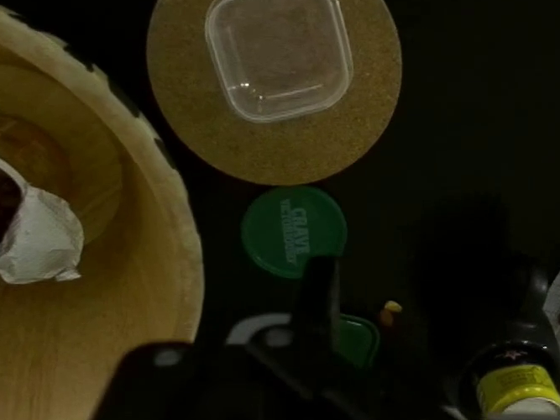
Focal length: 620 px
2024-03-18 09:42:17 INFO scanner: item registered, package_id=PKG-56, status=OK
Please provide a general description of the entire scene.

A dark surface is viewed from above, with a large, rounded, wood-coloured container on the left holding a whitish, crumpled-looking item. A clear square container rests on a round brown mat at the top, and a round green lid with lettering lies near the centre. Dark gripper parts extend in from the bottom edge, and a dark object with a yellow label is visible at the lower right.

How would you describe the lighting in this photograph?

The lighting is dim, leaving much of the scene in deep shadow.

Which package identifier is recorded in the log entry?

PKG-56

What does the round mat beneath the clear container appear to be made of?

Cork or a cork-like material

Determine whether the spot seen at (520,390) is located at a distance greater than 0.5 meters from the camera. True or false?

false

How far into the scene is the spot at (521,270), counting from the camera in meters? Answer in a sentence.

The distance from the camera to the spot at (521,270) comes out to 0.487 meters.

